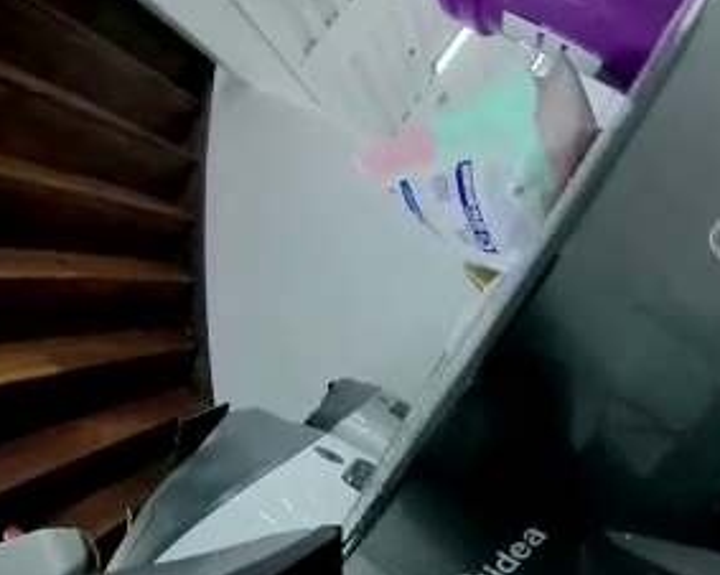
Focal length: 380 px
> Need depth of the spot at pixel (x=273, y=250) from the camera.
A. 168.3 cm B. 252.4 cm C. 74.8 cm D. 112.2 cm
A. 168.3 cm
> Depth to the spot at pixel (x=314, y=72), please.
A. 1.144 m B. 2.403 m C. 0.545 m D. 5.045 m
B. 2.403 m
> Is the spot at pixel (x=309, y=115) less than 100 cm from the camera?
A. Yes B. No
B. No
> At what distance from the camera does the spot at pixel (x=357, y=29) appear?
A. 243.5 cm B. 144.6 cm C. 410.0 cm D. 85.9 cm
A. 243.5 cm
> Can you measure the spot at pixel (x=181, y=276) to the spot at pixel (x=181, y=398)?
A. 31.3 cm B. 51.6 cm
B. 51.6 cm
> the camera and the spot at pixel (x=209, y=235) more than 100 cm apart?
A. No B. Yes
B. Yes
